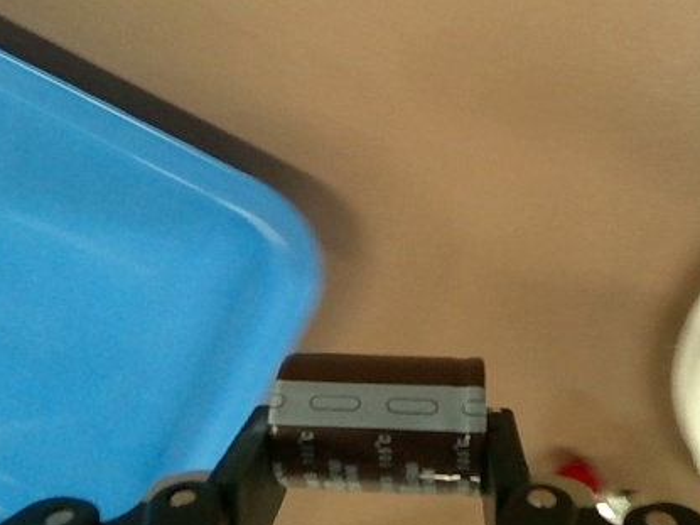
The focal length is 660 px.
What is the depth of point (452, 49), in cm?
23.9
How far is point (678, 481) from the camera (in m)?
0.298
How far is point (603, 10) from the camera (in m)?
0.231
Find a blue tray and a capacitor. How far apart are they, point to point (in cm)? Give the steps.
Blue tray: at (96, 294), depth ≈ 28.2 cm
Capacitor: at (361, 422), depth ≈ 14.1 cm
Offset across the image ≈ 12.8 cm
Depth offset = 28.2 − 14.1 = 14.1 cm
Total distance = √(offset across the image² + depth offset²) = √(12.8² + 14.1²) = 19.0 cm
